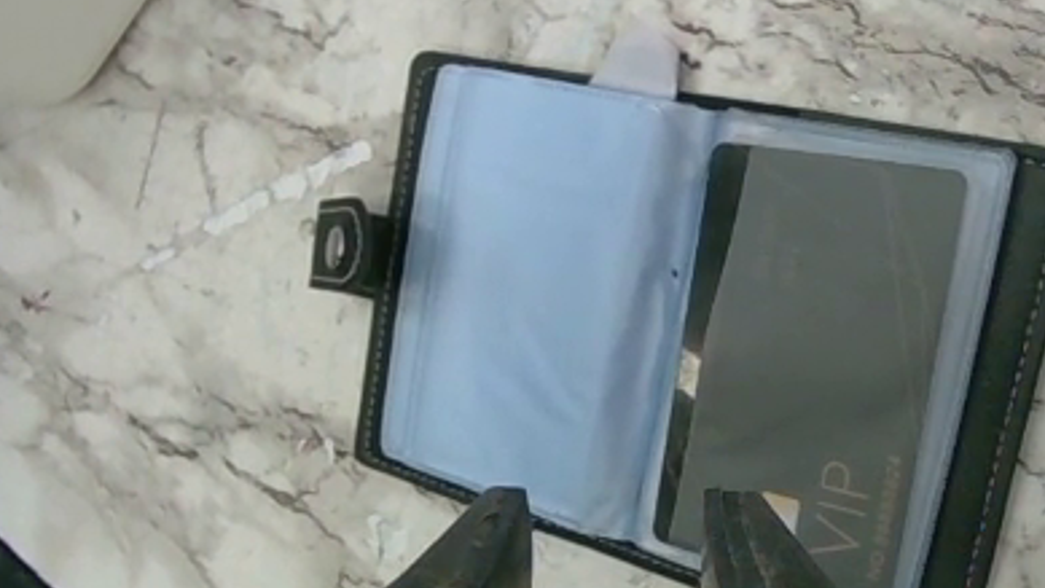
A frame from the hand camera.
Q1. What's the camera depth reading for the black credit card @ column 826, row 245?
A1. around 22.9 cm

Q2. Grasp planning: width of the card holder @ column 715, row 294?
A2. around 10.0 cm

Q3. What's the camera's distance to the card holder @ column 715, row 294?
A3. around 23.9 cm

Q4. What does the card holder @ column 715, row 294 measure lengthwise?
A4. around 16.1 cm

